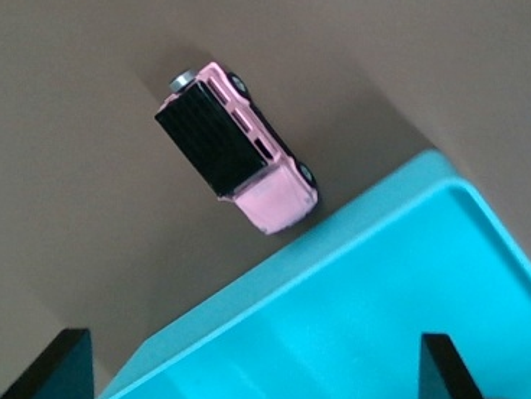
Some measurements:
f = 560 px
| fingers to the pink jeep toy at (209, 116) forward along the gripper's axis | 20.6 cm |
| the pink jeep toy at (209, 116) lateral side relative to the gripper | left |
